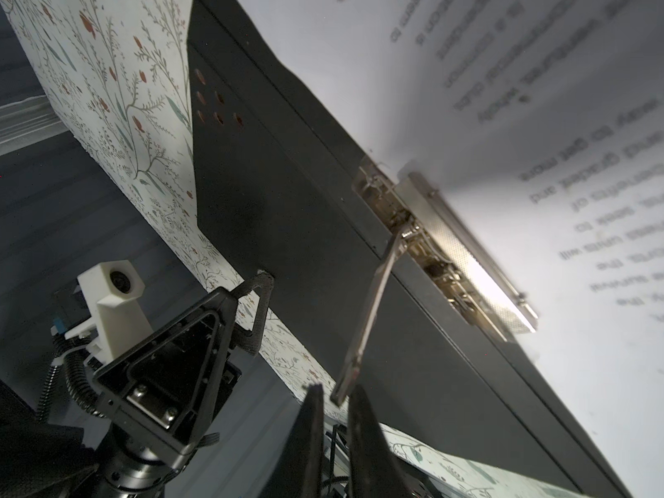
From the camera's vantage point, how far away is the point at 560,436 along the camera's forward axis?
135mm

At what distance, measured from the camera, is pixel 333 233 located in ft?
0.517

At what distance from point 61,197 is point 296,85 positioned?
649 mm

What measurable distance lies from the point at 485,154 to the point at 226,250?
0.277m

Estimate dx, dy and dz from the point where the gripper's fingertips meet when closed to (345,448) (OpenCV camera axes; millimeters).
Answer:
(25, 287, 414)

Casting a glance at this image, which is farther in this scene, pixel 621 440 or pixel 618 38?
pixel 621 440

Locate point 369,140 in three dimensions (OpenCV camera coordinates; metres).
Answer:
(0.014, -0.038, 0.104)

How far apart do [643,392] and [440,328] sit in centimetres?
7.2

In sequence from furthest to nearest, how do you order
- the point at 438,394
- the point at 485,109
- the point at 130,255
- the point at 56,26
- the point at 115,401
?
1. the point at 130,255
2. the point at 56,26
3. the point at 438,394
4. the point at 115,401
5. the point at 485,109

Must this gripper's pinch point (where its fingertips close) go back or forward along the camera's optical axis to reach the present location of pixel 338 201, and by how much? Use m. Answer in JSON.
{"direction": "forward", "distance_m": 0.043}

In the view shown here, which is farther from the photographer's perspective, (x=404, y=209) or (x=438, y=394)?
(x=438, y=394)

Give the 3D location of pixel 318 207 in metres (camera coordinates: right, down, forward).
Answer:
(-0.007, -0.022, 0.153)

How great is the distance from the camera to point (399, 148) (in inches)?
3.87

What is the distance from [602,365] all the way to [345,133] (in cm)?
12.2

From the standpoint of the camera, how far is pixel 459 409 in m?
0.181

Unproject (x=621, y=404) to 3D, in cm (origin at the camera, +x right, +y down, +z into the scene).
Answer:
(10.5, 5.3, 10.0)

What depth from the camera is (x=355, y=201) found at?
5.19 inches

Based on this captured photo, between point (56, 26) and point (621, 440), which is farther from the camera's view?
point (56, 26)

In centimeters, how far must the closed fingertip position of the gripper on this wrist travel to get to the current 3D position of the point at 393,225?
6.8

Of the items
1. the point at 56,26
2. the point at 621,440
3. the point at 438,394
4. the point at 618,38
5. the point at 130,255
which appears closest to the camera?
the point at 618,38

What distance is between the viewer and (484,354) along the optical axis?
0.133m

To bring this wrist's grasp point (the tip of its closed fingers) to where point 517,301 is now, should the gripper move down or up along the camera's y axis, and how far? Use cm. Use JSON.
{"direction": "up", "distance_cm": 3.0}

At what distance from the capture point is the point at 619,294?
7.9 cm

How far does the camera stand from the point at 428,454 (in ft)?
0.946

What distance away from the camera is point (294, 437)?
0.072 m

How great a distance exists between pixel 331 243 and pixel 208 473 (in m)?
0.641
